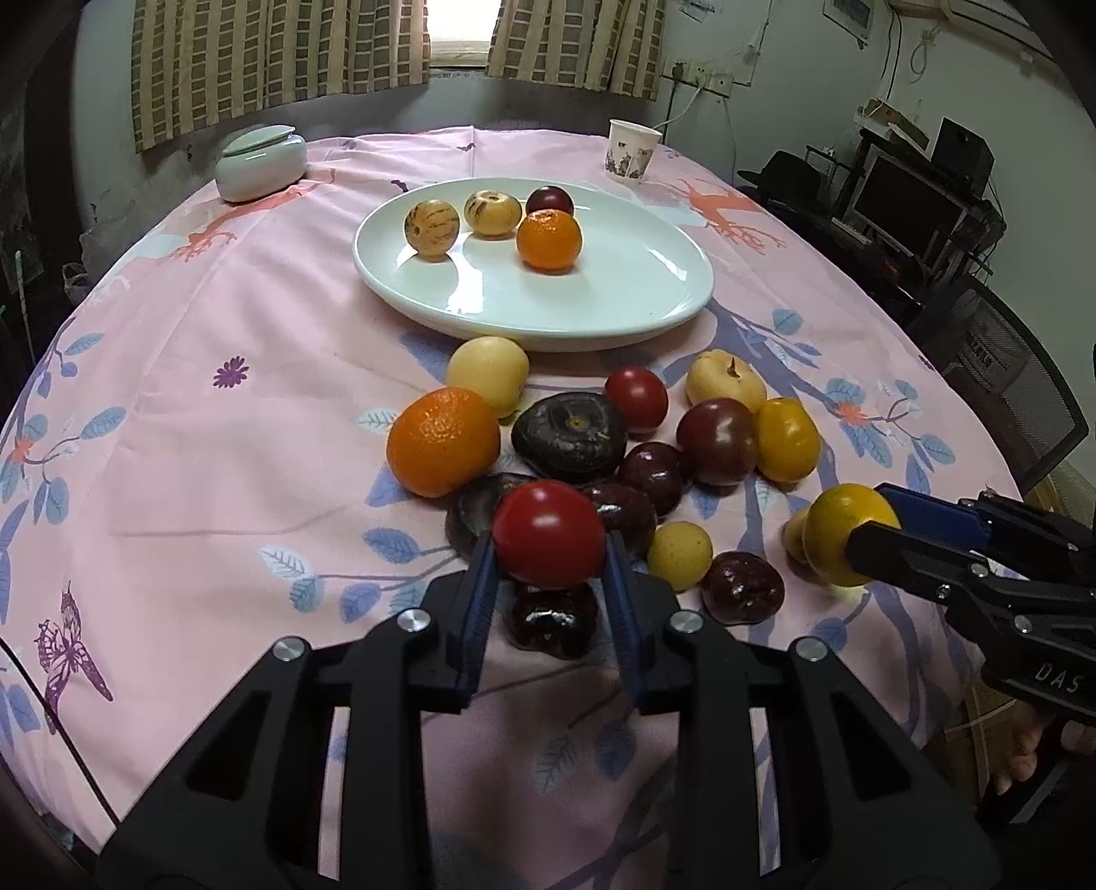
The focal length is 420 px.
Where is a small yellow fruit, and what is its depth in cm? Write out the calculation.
Position in the image: (488, 365)
Opposite edges: (457, 348), (521, 390)
Apparent span = √((521 - 457)² + (390 - 348)²) = 77 px
Physical span ≈ 3.5 cm
Depth = focal length × physical span / apparent span = 420 × 3.5 / 77 = 19.1 cm
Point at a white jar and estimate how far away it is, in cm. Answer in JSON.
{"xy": [268, 159], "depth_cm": 36.1}
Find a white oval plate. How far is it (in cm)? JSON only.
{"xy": [641, 276], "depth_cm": 30.1}
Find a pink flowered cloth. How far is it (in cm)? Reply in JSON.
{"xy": [203, 498], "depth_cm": 14.4}
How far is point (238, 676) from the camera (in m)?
0.101
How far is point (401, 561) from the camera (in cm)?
14.6
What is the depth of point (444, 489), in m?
0.150
